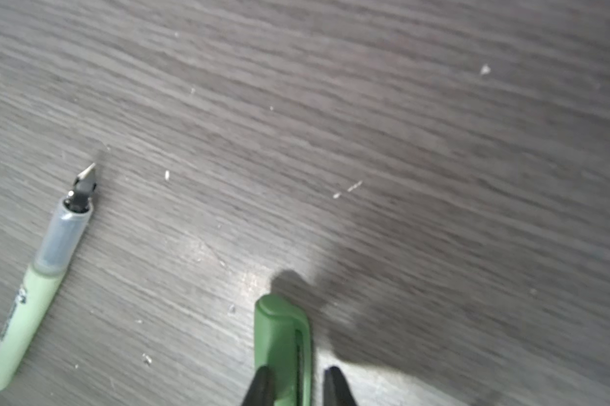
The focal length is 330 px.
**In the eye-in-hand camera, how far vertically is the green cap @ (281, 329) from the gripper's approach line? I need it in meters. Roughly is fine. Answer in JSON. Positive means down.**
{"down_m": -0.01}

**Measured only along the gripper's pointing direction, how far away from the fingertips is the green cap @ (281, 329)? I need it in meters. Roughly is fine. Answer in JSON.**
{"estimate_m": 0.01}

